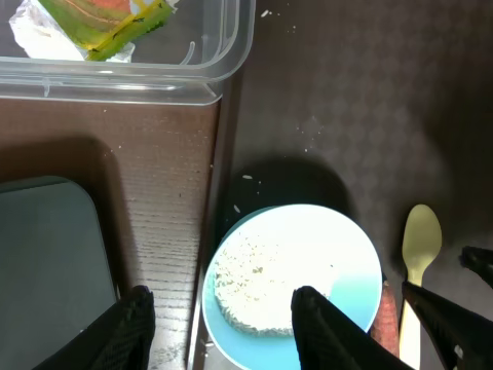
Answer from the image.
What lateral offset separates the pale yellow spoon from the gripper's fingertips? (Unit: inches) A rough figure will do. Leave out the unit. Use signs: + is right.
+7
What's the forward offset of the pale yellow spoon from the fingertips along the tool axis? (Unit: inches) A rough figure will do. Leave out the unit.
6
